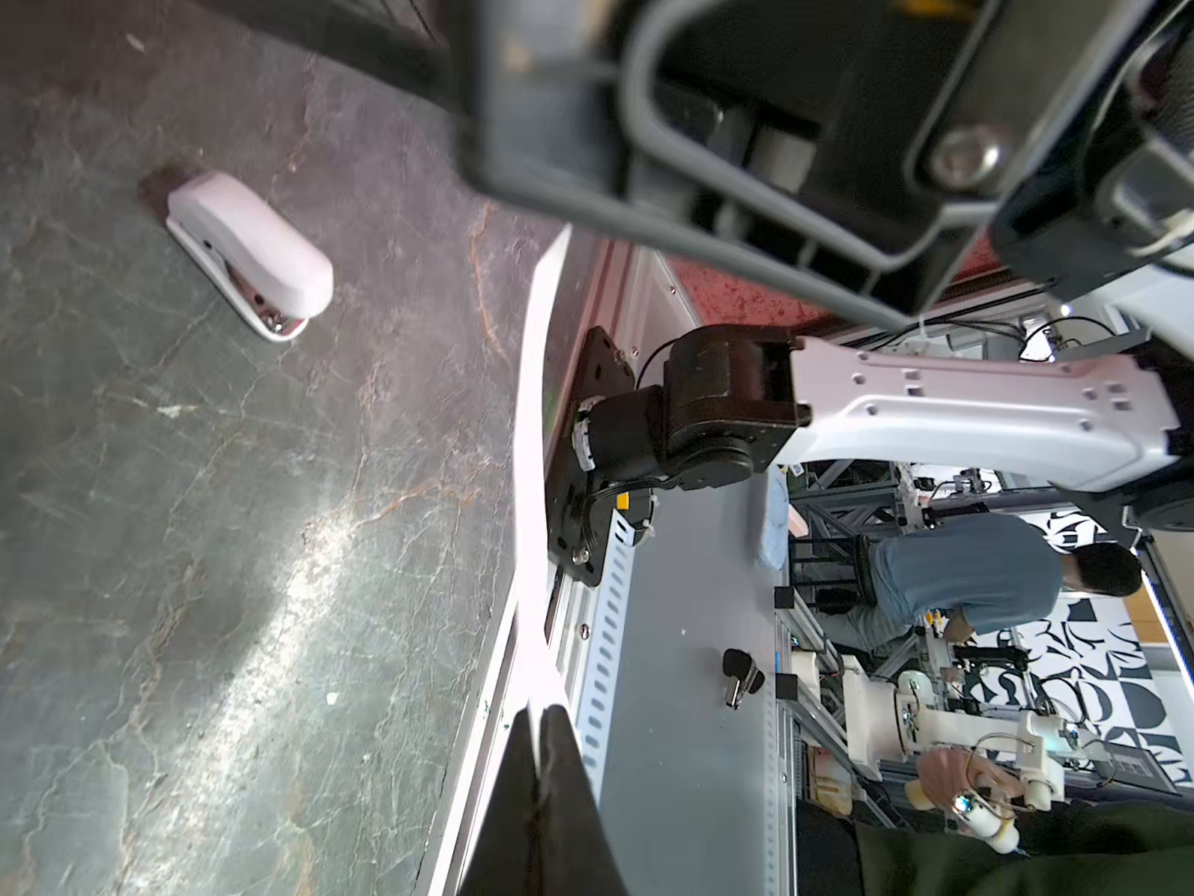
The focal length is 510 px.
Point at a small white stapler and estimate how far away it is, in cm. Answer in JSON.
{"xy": [258, 260], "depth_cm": 19.3}
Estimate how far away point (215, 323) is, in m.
0.207
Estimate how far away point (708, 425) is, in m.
0.293
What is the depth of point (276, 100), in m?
0.245
